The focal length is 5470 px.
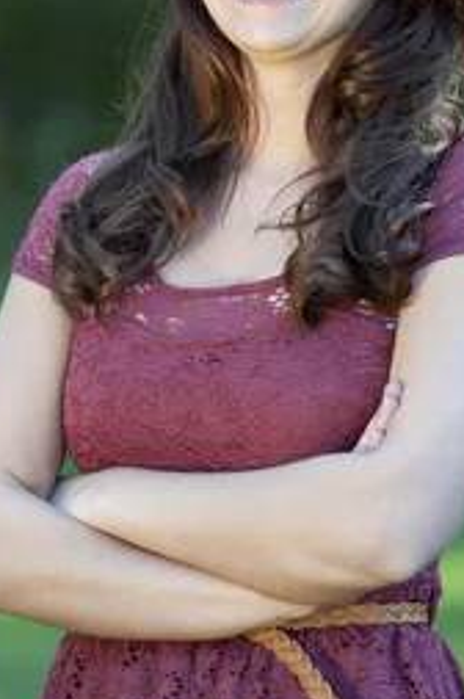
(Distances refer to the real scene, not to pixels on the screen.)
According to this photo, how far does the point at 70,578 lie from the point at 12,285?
1.51 feet

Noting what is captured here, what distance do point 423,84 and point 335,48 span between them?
0.34 ft

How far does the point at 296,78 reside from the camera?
584cm

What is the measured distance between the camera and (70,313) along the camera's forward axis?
230 inches

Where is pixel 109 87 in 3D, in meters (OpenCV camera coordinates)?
(-0.82, -1.75, 36.43)

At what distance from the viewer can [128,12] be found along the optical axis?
36140mm

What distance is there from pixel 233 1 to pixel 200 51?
254 mm

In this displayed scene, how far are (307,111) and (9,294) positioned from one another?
39 centimetres

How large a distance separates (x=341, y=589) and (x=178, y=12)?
35.0 inches

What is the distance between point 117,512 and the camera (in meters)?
5.63

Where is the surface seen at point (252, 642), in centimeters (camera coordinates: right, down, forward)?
(2, 30, 555)

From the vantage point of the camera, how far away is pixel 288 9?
5.70 m

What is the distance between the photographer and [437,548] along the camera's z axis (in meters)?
5.52

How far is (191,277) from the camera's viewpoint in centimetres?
575

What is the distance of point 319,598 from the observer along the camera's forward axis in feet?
17.9

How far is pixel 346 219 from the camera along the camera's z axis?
553cm

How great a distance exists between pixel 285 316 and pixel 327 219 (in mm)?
107

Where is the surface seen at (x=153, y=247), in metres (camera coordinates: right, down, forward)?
(-0.08, -0.11, 5.76)
